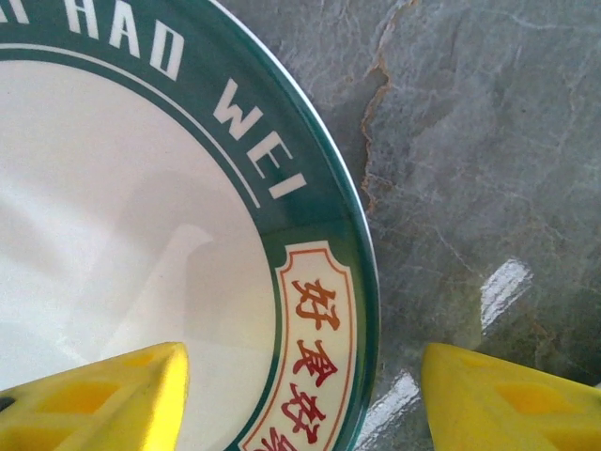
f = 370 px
sideways alignment to the green-rimmed plate near (141, 235) - 4.7 cm to the left.
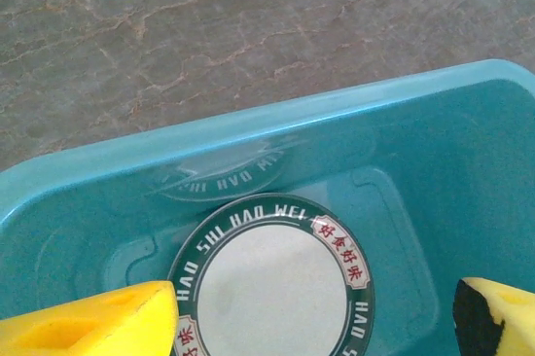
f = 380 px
sideways alignment to the teal-blue rectangular plastic bin near (243, 127) - 3.2 cm to the left.
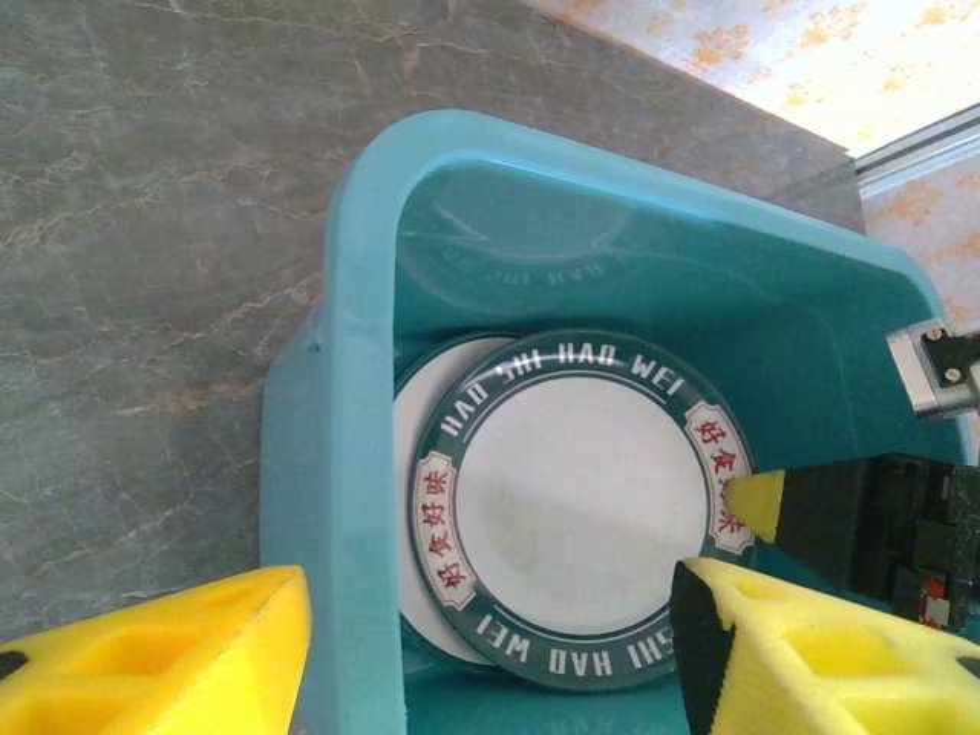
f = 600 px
sideways alignment to the teal bin near (352, 383) - 3.1 cm to the left.
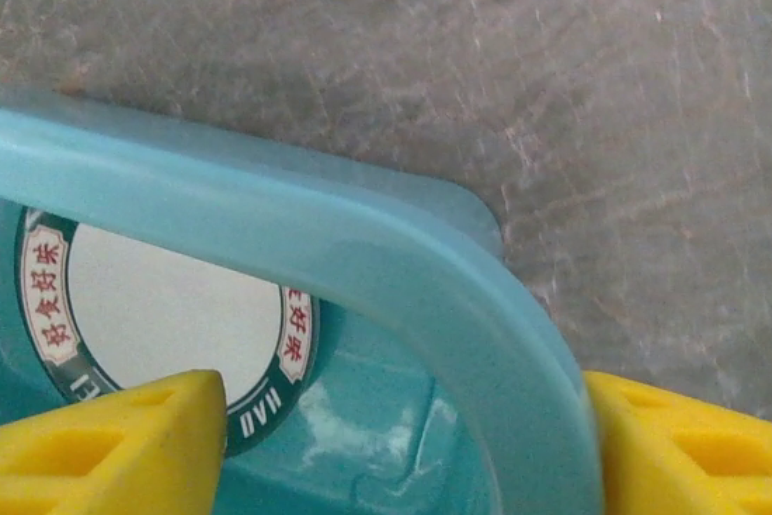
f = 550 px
sideways alignment to the plate near (152, 308) - 12.9 cm to the left.
